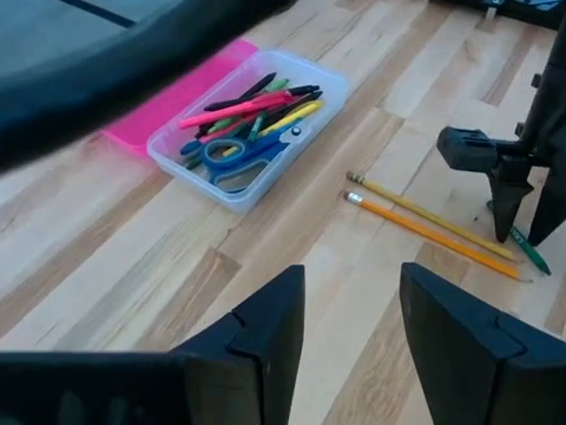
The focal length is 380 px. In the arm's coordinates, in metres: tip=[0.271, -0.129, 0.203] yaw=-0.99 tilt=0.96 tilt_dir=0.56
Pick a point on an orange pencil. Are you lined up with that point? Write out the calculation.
Orange pencil: at (484, 259)
Where the gripper would land if lowered vertically: (324, 408)
Gap right in the image ~ 0.150 m
Gap up in the image ~ 0.124 m
Image right, in the arm's axes = (cos(yaw), sin(yaw)) = (cos(-0.99), sin(-0.99)) = (0.549, -0.836)
Image up, in the arm's axes = (-sin(yaw), cos(yaw)) = (0.836, 0.549)
Move = gap right * image right + gap up * image up = 0.150 * (0.549, -0.836) + 0.124 * (0.836, 0.549) = (0.186, -0.057) m
Goal = tip + move = (0.271, -0.129) + (0.186, -0.057) = (0.457, -0.186) m
Length of the move = sqrt(0.186**2 + (-0.057)**2) = 0.195 m
Lined up (within 0.02 m)? 0.195 >= 0.02, so no
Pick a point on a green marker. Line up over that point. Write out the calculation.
Green marker: at (518, 235)
Where the gripper would land if lowered vertically: (324, 408)
Gap right in the image ~ 0.188 m
Gap up in the image ~ 0.149 m
Image right, in the arm's axes = (cos(yaw), sin(yaw)) = (cos(-0.99), sin(-0.99)) = (0.549, -0.836)
Image up, in the arm's axes = (-sin(yaw), cos(yaw)) = (0.836, 0.549)
Move = gap right * image right + gap up * image up = 0.188 * (0.549, -0.836) + 0.149 * (0.836, 0.549) = (0.228, -0.075) m
Goal = tip + move = (0.271, -0.129) + (0.228, -0.075) = (0.499, -0.204) m
Length of the move = sqrt(0.228**2 + (-0.075)**2) = 0.240 m
Lined up before the move (within 0.02 m)? 0.240 >= 0.02, so no
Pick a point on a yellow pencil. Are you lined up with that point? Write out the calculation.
Yellow pencil: at (353, 176)
Where the gripper would land if lowered vertically: (324, 408)
Gap right in the image ~ 0.032 m
Gap up in the image ~ 0.227 m
Image right, in the arm's axes = (cos(yaw), sin(yaw)) = (cos(-0.99), sin(-0.99)) = (0.549, -0.836)
Image up, in the arm's axes = (-sin(yaw), cos(yaw)) = (0.836, 0.549)
Move = gap right * image right + gap up * image up = 0.032 * (0.549, -0.836) + 0.227 * (0.836, 0.549) = (0.207, 0.098) m
Goal = tip + move = (0.271, -0.129) + (0.207, 0.098) = (0.478, -0.031) m
Length of the move = sqrt(0.207**2 + 0.098**2) = 0.229 m
Lined up (within 0.02 m)? 0.229 >= 0.02, so no
